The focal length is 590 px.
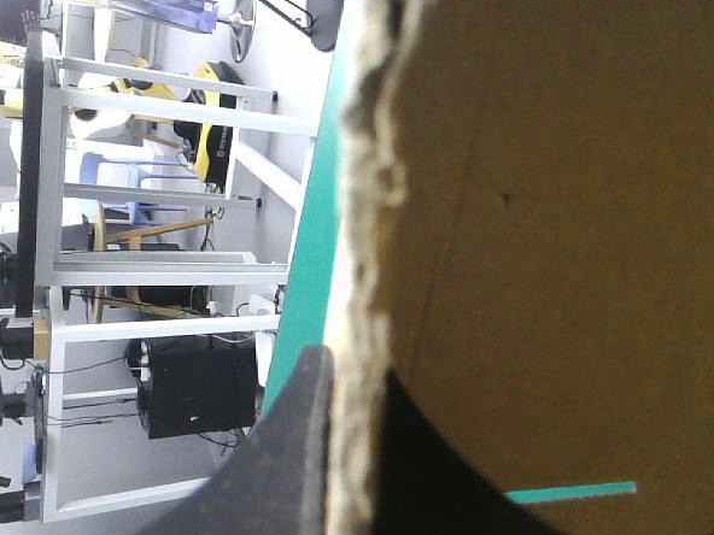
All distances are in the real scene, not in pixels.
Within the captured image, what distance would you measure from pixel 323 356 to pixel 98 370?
2.914 meters

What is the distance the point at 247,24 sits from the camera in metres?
2.925

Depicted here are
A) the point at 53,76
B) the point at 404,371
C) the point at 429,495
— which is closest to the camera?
the point at 429,495

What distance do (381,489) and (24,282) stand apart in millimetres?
1707

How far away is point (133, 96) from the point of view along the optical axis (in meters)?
1.579

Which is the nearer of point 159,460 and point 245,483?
point 245,483

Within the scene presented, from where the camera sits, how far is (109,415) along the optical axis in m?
2.667

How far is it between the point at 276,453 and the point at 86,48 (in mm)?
3381

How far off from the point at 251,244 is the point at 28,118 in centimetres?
149.6

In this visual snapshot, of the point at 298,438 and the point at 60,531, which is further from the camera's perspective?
the point at 60,531

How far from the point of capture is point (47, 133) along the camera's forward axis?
1.473 m

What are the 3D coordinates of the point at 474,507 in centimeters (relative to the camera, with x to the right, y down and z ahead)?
(1.3, 2.6, 6.8)

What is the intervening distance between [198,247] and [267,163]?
43.66 inches

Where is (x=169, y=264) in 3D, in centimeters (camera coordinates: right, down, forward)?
(-65.5, -1.1, 207.6)

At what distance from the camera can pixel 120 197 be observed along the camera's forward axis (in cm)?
275.6

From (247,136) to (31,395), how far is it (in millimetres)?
1435

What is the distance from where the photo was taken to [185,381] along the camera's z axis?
227.5 centimetres

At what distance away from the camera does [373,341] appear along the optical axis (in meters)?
0.099

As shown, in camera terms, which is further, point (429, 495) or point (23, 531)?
point (23, 531)

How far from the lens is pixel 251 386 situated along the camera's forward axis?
2.390 m

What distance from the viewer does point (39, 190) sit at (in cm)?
148.6

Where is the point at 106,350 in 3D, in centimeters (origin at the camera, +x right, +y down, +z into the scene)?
(-115.2, 37.9, 276.3)

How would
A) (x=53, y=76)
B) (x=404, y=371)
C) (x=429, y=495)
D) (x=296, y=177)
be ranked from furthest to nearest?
(x=296, y=177), (x=53, y=76), (x=404, y=371), (x=429, y=495)
